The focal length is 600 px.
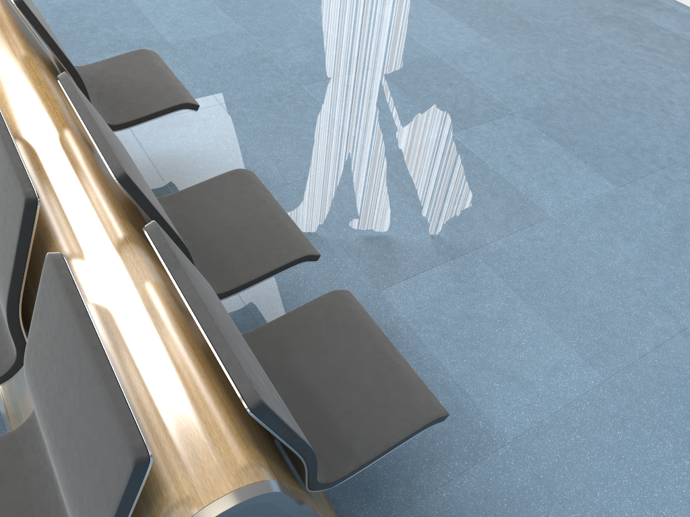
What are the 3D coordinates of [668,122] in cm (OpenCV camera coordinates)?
(189, -80, 350)

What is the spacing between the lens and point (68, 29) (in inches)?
140

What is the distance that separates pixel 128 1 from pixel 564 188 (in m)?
2.99

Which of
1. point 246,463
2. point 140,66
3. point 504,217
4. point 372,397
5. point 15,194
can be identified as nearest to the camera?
point 246,463

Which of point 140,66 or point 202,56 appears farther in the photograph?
point 202,56

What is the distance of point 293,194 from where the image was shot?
8.89 feet

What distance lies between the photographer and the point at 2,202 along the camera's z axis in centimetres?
136

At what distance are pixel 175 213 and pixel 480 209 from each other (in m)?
1.43

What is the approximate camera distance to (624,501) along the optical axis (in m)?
1.84

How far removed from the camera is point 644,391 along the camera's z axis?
2142 mm

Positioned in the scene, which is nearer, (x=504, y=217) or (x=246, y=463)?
(x=246, y=463)

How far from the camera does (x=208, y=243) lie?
190 centimetres

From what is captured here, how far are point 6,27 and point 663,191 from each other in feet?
9.64

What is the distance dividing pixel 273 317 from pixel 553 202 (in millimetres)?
1503

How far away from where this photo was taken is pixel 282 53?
3.62m

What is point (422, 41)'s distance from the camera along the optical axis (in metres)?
3.92

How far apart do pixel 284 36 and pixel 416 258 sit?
2.02m

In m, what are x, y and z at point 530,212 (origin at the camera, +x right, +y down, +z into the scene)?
(0.87, -0.22, 2.79)

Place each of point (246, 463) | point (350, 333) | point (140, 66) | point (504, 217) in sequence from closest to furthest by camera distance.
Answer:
point (246, 463) → point (350, 333) → point (140, 66) → point (504, 217)

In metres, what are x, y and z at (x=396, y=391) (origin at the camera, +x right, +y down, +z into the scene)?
(0.13, 0.35, 1.56)

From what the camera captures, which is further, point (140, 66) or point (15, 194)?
point (140, 66)

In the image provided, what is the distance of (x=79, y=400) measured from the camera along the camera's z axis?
1029 millimetres

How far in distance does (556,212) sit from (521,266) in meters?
0.45
